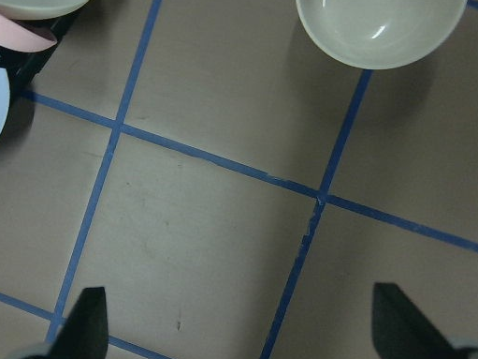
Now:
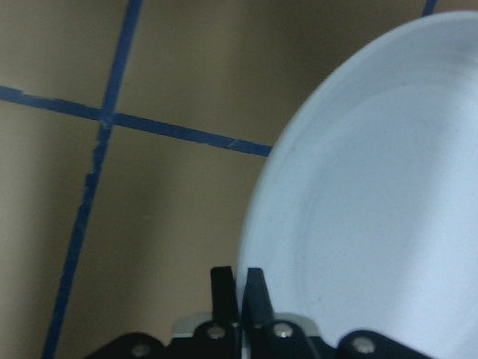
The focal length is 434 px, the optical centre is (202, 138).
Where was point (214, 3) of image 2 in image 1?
[409, 120]
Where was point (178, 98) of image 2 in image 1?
[375, 188]
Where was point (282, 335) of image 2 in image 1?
on the gripper
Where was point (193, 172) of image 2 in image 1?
[383, 244]
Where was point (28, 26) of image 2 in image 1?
[276, 133]
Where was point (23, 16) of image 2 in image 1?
[274, 126]
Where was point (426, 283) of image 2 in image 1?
out of view
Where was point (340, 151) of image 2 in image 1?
out of view
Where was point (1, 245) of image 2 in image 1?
[240, 277]
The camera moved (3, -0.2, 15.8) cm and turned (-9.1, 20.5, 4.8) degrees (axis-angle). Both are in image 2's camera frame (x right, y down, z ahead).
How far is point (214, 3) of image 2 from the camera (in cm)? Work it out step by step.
Match in image 1: (409, 120)
Lens distortion: small
With the camera's turn undone = (409, 120) rotated by (9.1, -20.5, -4.8) degrees = (237, 44)
Shift in y = 44 - 3 = 41 px
Pixels from centre = 44 - 138 = -94 px
Depth = (focal length * move down - pixels from centre * move ahead) / shift = (434 * (-0.2) - (-94) * 15.8) / 41 = (-86.8 - (-1485.2)) / 41 = 1398.4 / 41 = 34.1 cm
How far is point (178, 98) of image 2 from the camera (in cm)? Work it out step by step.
Match in image 1: (375, 188)
Lens distortion: small
With the camera's turn undone = (375, 188) rotated by (9.1, -20.5, -4.8) degrees = (211, 110)
Shift in x = 211 - 178 = 33 px
Pixels from centre = 211 - 202 = 9 px
Depth = (focal length * move right - pixels from centre * move ahead) / shift = (434 * 3 - 9 * 15.8) / 33 = (1302 - 142.2) / 33 = 1159.8 / 33 = 35.1 cm
